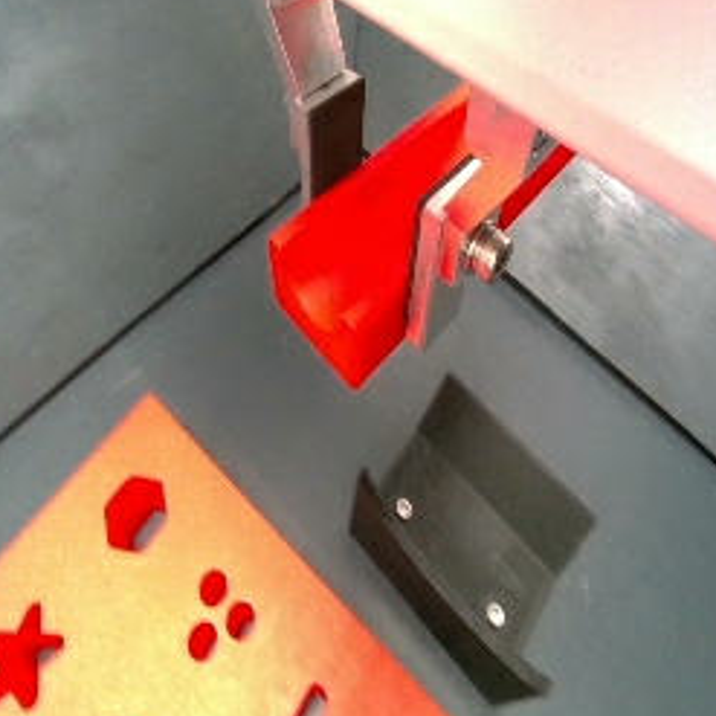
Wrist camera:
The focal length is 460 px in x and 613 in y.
From where the camera stands, is the spot at (447, 468) or the spot at (53, 508) closer? Answer: the spot at (53, 508)
From where the camera stands, is the spot at (468, 320) or the spot at (314, 526) closer? Answer: the spot at (314, 526)
From where the camera stands, is the spot at (317, 508) or the spot at (627, 265) closer? Answer: the spot at (317, 508)
So how far away from us is the spot at (639, 502) in this picture? In inches, please. Round it. Answer: approximately 13 in
